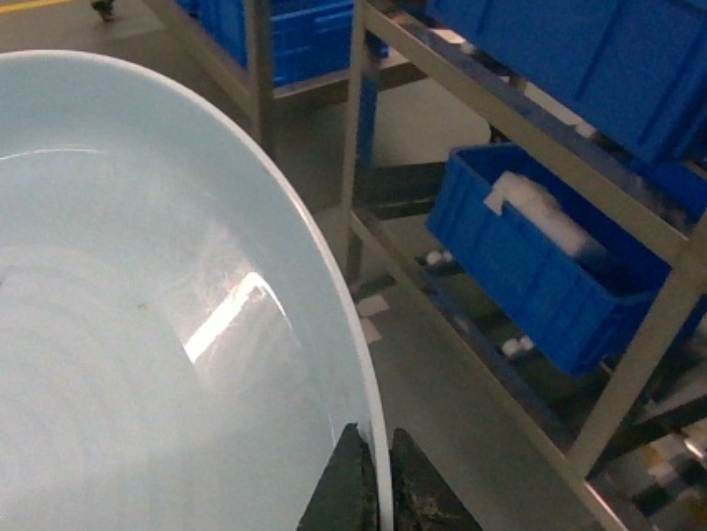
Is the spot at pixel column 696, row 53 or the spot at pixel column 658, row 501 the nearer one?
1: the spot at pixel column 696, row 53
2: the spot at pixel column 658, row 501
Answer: 1: the spot at pixel column 696, row 53
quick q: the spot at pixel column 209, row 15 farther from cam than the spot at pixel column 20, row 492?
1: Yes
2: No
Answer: 1: Yes
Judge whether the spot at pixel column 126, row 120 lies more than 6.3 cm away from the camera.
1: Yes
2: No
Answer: 1: Yes
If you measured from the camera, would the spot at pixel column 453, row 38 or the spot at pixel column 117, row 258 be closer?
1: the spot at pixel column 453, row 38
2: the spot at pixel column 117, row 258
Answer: 2: the spot at pixel column 117, row 258
